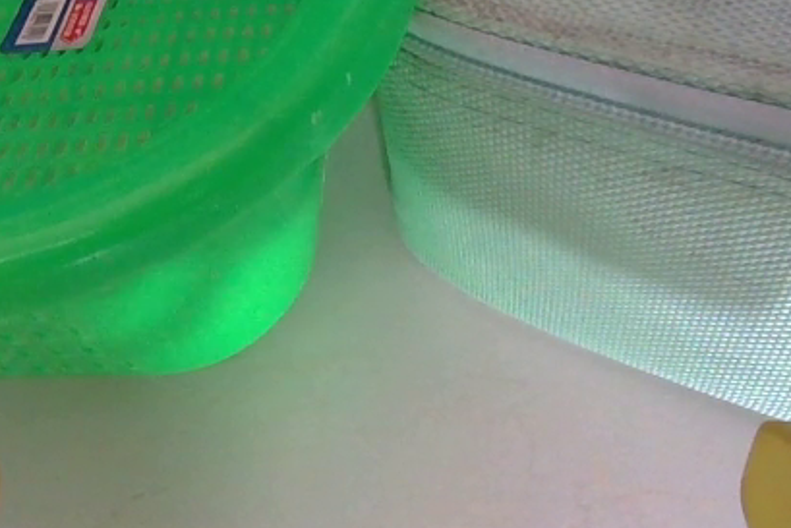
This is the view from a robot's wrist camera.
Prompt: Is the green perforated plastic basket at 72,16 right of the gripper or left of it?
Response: Left.

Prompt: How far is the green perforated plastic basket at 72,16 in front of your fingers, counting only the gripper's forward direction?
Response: 205 mm.

